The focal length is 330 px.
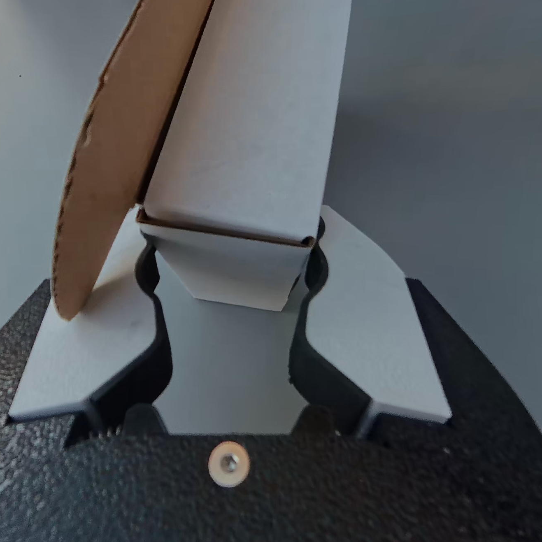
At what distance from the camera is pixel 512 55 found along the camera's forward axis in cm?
24.8

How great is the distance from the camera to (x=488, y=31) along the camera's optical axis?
254mm

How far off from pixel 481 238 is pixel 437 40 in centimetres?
16.2

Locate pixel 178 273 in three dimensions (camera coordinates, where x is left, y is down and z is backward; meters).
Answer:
(0.041, 0.000, -0.139)

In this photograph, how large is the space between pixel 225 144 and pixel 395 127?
0.574ft

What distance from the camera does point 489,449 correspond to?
6.3cm

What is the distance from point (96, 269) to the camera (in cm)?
8.0

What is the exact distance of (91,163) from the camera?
0.211ft

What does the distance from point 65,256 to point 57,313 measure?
1.7cm

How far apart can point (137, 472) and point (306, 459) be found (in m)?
0.03

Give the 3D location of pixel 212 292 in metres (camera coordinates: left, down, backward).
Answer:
(0.031, 0.009, -0.168)

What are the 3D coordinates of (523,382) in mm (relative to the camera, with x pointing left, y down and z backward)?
(-121, 52, -187)

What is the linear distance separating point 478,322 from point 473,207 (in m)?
0.07

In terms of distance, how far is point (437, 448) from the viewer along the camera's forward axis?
0.06 metres

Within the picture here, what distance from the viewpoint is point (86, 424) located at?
6.1cm

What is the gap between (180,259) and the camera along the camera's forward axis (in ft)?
0.40

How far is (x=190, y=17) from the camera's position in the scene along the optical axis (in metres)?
0.09
